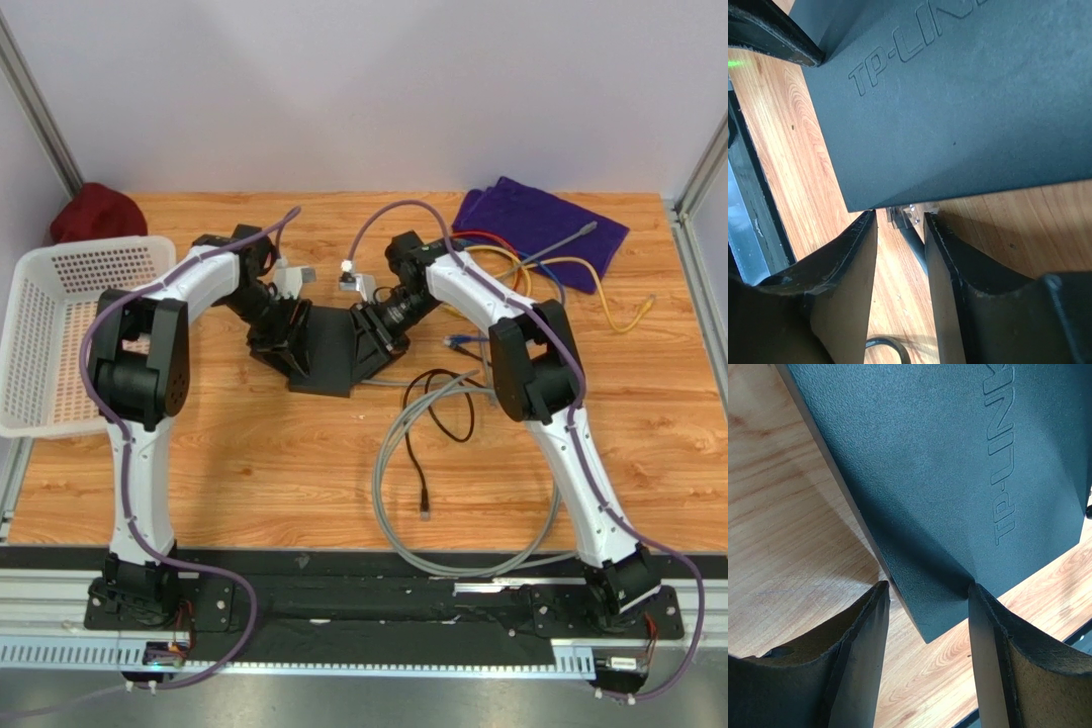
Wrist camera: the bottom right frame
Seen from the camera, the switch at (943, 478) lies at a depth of 104 millimeters.
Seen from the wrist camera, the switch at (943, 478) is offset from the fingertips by 5 millimeters to the right.
